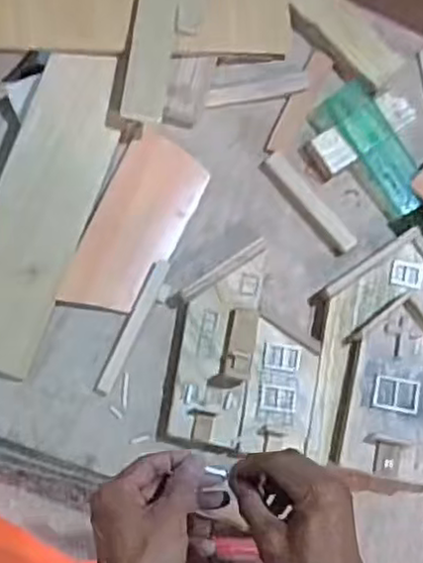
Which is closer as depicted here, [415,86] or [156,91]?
[156,91]

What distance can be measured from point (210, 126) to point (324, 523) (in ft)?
1.400

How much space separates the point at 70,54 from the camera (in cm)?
68.3

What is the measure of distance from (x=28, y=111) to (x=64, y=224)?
0.111m

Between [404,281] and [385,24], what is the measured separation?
281 mm

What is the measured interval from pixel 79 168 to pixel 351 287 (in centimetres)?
28.4

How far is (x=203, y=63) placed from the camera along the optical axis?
72.2cm

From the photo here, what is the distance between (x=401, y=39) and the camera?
30.25 inches

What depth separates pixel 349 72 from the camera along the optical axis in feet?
2.433

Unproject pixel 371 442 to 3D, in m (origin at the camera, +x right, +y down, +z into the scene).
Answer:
(0.148, 0.148, 0.615)

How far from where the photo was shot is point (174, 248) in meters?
0.677

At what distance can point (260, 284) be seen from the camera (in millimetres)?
662

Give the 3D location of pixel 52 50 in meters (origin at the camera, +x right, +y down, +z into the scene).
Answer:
(-0.149, -0.213, 0.686)

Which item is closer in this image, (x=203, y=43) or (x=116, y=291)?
(x=116, y=291)

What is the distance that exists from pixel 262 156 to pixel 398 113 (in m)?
0.150

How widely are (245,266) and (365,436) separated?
19.7 cm

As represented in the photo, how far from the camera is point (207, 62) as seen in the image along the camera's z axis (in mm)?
725

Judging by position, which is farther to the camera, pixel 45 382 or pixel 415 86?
pixel 415 86

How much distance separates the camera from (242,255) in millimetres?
663

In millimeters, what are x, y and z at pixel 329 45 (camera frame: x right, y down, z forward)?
(121, -238, 746)

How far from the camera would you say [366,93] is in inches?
29.07
